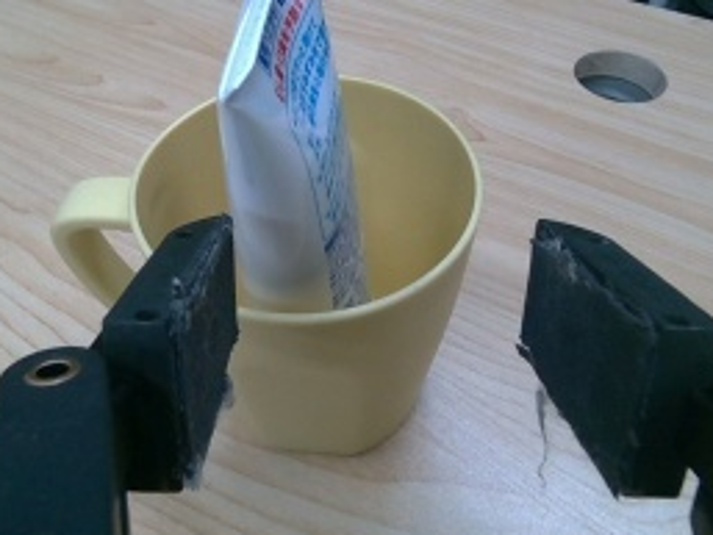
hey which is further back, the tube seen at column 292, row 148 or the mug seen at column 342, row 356 the mug
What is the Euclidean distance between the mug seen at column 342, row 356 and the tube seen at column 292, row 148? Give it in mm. 57 mm
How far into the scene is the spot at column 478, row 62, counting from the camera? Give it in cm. 35.1 cm
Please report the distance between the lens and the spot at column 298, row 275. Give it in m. 0.127 m
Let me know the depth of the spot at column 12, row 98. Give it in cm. 33.7 cm
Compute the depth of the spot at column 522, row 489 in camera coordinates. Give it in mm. 203 mm
